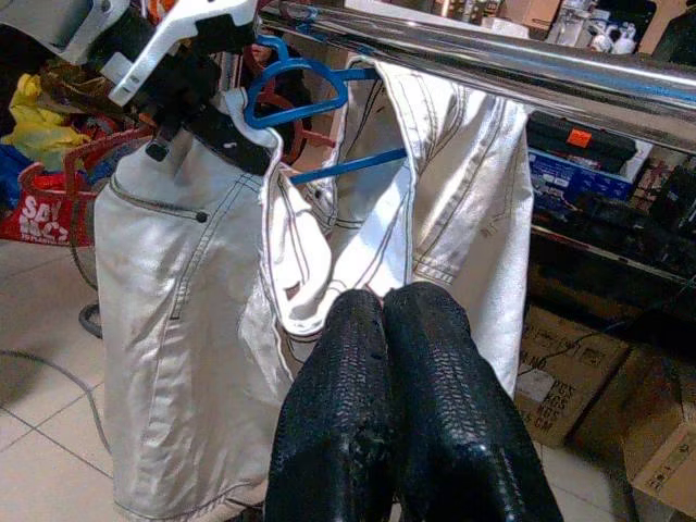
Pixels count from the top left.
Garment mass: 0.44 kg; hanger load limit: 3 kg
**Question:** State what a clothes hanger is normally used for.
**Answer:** Hanging up clothes

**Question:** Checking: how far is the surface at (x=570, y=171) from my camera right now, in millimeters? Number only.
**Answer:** 1060

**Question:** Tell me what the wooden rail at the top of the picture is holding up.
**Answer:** The rail is shiny metal, not wooden, and it is holding up a pale garment on a hanger.

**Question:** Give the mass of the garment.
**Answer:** 0.44 kg

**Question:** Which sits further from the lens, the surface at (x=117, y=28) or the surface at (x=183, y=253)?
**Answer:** surface at (x=183, y=253)

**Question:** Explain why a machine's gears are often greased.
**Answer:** Grease reduces friction and wear between the gear teeth.

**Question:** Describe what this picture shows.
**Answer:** A pale garment with dark stitching hangs from a metal rail in a cluttered room, with black gripper fingers reaching towards it and cardboard boxes on the right.

